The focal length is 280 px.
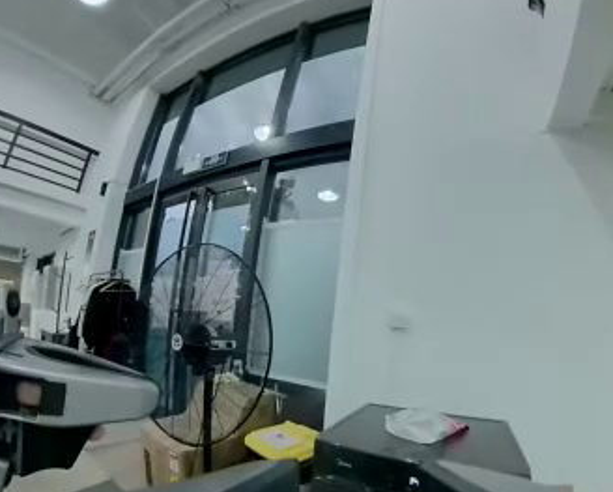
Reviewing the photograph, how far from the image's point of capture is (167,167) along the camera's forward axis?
3703mm

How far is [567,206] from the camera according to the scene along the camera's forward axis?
3.562 feet

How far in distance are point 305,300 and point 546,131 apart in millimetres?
1878

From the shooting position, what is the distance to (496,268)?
1.184 meters

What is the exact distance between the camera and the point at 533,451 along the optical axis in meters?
0.792

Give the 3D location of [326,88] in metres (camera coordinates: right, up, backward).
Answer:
(0.147, 1.514, -2.690)

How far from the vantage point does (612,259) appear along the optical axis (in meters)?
0.894

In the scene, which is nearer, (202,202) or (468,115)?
(468,115)

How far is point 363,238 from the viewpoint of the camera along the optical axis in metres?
1.614

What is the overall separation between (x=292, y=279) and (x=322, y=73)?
2.112 meters

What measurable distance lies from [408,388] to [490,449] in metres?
0.702

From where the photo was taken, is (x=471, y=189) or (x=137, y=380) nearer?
(x=137, y=380)

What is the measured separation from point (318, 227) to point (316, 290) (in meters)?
0.498

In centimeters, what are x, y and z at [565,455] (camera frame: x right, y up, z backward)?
(118.4, -89.2, -70.3)

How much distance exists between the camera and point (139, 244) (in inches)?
146.38

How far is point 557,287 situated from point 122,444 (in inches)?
127.00

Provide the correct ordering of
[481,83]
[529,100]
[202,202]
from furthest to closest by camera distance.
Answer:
[202,202] → [481,83] → [529,100]

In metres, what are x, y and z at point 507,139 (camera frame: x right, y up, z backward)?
(1.067, 0.661, -1.352)

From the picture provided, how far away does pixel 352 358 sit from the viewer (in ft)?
4.671

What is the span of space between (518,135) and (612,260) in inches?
32.92

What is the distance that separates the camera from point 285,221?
7.951 feet

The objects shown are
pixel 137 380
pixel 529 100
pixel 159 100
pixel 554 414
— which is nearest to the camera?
pixel 137 380

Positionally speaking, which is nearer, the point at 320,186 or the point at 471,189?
the point at 471,189
